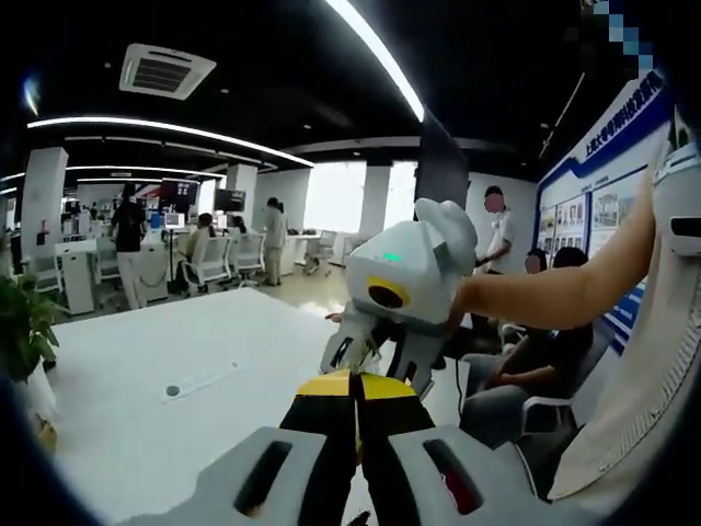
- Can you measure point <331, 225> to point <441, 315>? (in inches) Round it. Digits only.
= 225
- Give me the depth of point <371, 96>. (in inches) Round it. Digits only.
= 101
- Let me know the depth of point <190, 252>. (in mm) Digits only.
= 2294
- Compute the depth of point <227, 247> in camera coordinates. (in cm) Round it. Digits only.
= 258
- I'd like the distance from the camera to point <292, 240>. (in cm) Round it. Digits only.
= 465
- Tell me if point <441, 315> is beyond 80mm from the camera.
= Yes
